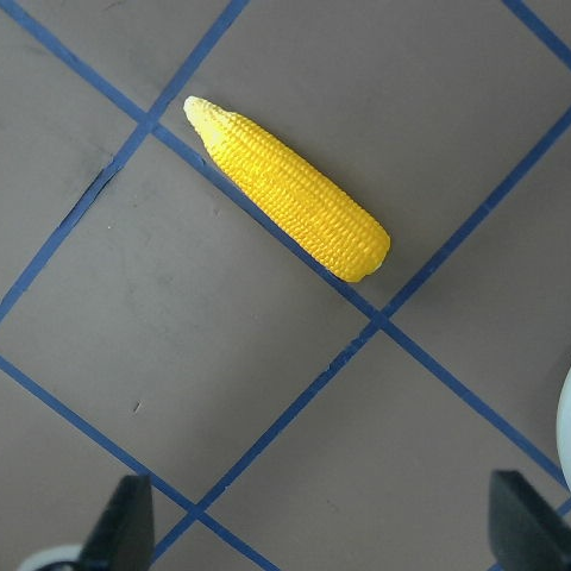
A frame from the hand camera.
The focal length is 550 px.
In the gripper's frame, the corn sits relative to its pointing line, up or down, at eighty-seven millimetres up.
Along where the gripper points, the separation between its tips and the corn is two hundred thirty-eight millimetres.
